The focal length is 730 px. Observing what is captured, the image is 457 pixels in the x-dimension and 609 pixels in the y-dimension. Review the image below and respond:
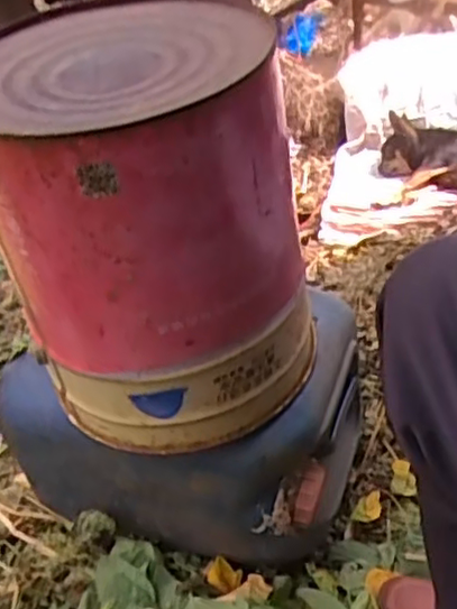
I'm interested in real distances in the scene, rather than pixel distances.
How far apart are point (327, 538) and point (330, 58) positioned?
1.749 meters

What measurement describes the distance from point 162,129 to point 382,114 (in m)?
1.284

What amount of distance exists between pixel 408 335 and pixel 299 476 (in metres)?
0.355

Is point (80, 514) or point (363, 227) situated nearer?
point (80, 514)

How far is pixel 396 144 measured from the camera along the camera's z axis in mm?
1575

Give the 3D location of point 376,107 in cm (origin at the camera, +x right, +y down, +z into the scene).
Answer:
(34.5, -45.9, 168.9)

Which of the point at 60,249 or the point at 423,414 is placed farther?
the point at 60,249

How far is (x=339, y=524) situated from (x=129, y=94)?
59.7 cm

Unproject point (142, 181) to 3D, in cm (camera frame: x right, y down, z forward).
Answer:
(-6.1, -8.7, 52.1)

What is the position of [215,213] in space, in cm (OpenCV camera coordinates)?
(-1.0, -7.0, 56.4)

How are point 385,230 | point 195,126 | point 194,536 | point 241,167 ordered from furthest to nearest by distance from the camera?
point 385,230 → point 194,536 → point 241,167 → point 195,126

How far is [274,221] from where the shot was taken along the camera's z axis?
61.9 centimetres

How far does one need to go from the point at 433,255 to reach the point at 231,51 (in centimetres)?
25.7

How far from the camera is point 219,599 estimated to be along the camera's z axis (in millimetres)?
791

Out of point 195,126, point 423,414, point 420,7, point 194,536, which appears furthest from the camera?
point 420,7

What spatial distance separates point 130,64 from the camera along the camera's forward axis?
619 mm

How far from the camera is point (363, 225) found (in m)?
1.466

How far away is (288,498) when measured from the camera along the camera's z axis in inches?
29.79

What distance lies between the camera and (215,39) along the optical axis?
618mm

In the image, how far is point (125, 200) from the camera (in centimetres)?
52.8

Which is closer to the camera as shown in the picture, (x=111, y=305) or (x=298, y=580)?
(x=111, y=305)

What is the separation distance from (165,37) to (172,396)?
0.318 meters

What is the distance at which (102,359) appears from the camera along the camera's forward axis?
0.630m
